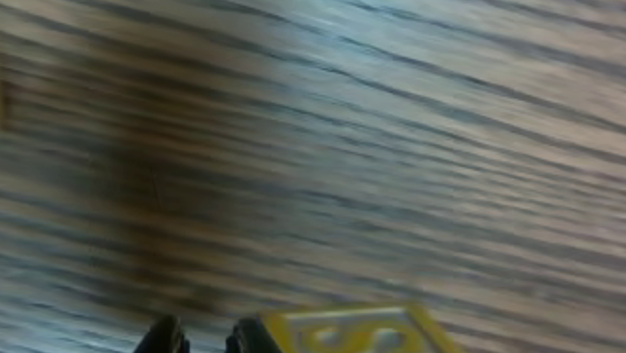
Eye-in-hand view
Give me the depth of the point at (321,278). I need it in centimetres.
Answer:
Around 12.0 centimetres.
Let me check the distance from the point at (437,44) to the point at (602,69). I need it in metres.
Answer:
Estimated: 0.031 metres.
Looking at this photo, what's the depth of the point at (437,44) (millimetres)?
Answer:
Estimated at 116 millimetres.
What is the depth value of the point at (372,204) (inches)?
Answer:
4.7 inches, roughly.
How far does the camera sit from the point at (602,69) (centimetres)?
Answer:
I'd estimate 12.2 centimetres.
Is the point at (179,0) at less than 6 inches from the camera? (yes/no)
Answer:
yes
